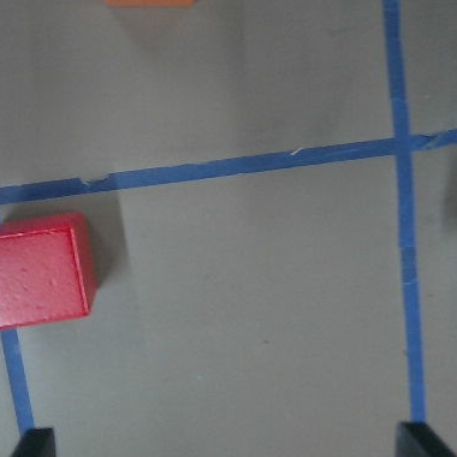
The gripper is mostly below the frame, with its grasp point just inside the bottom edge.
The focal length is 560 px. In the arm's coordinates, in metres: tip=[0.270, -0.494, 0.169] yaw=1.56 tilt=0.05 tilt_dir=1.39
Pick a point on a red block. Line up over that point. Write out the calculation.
Red block: at (35, 260)
Where the gripper would land: (187, 303)
Offset right in the picture: about -0.078 m
Offset up in the picture: about 0.036 m
Picture right, in the arm's axes = (cos(yaw), sin(yaw)) = (cos(1.56), sin(1.56)) = (0.011, 1.000)
Picture up, in the arm's axes = (-sin(yaw), cos(yaw)) = (-1.000, 0.011)
Move = offset right * picture right + offset up * picture up = -0.078 * (0.011, 1.000) + 0.036 * (-1.000, 0.011) = (-0.037, -0.078) m
New position = tip + move = (0.270, -0.494) + (-0.037, -0.078) = (0.233, -0.572) m
Length of the move = sqrt((-0.037)^2 + (-0.078)^2) = 0.086 m
Lined up to begin with (within 0.02 m)? 0.086 >= 0.02, so no
